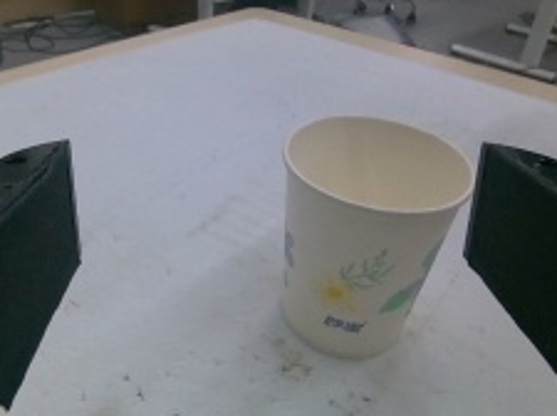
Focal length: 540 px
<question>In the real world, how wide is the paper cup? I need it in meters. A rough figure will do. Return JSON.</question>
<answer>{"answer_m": 0.06}</answer>
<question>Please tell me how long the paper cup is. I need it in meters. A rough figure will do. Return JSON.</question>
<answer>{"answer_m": 0.10}</answer>
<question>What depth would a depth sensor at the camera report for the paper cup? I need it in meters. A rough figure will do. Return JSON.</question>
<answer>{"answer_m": 0.18}</answer>
